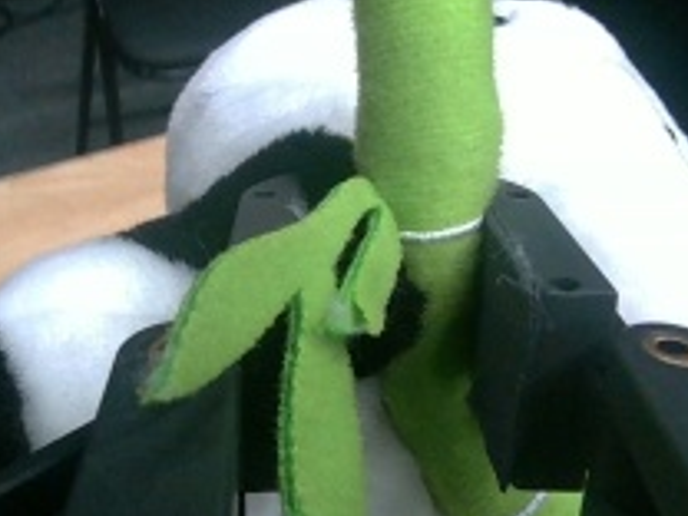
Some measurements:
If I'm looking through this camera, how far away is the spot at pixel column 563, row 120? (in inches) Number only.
4.1
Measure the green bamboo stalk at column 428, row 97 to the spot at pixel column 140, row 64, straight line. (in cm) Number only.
102.0
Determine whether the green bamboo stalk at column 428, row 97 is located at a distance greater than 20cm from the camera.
No.
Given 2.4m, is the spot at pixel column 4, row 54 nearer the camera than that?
Yes.
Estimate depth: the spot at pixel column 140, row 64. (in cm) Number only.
101.2
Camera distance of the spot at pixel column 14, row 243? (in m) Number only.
0.441
